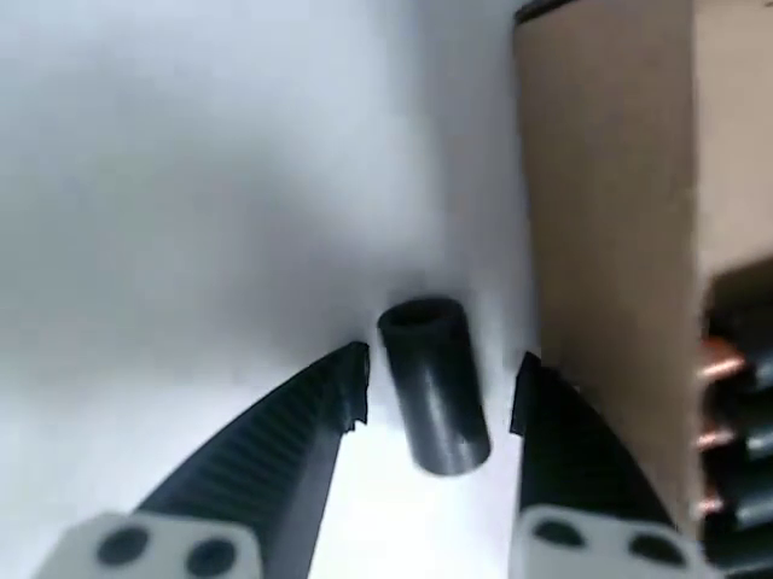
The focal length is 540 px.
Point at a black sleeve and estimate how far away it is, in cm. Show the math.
Pixel: (433, 385)
Edge pixels: (416, 299), (461, 473)
Span in the image = √((461 − 416)² + (473 − 299)²) = 180 px
Physical span ≈ 4.4 cm
Distance = focal length × physical span ÷ span in the image = 540 × 4.4 ÷ 180 = 13.2 cm
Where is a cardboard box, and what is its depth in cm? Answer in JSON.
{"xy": [604, 180], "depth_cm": 9.5}
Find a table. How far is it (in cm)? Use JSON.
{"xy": [180, 180], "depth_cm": 11.0}
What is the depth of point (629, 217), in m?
0.091
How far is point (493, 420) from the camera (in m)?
0.145
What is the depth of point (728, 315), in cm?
13.4
